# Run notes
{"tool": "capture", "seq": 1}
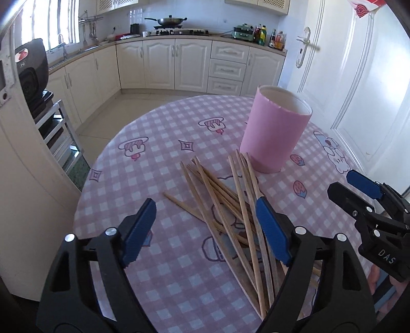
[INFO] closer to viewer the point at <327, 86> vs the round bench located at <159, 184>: round bench located at <159, 184>
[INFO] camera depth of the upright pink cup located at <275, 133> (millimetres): 177
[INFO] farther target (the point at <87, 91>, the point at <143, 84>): point at <143, 84>
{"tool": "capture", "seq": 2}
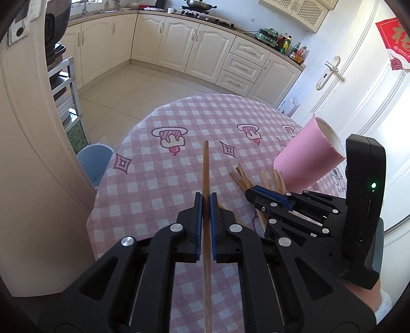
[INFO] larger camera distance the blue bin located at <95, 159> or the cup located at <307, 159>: blue bin
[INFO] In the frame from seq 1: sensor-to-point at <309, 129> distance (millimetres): 331
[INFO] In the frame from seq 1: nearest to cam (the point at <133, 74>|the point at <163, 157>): point at <163, 157>
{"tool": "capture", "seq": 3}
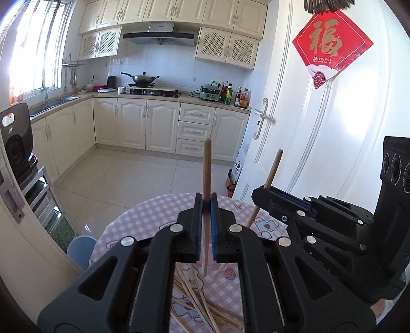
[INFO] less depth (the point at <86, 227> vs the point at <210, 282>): point at <210, 282>
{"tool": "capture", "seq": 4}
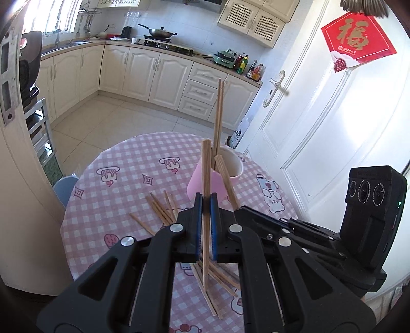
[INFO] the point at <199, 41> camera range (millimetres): 1729
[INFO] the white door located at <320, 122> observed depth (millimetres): 475
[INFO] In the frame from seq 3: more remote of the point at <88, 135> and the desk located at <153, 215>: point at <88, 135>
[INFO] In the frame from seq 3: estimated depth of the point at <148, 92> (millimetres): 1731
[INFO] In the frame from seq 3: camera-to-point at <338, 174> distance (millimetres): 367
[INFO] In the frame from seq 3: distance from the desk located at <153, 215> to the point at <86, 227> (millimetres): 1015
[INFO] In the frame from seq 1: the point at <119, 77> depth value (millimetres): 1681
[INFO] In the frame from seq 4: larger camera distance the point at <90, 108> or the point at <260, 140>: point at <90, 108>
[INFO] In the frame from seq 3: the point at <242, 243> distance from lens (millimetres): 65
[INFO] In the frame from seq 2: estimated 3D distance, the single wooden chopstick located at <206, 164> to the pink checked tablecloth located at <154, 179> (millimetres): 64
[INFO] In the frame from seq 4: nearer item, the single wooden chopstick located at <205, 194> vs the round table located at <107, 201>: single wooden chopstick
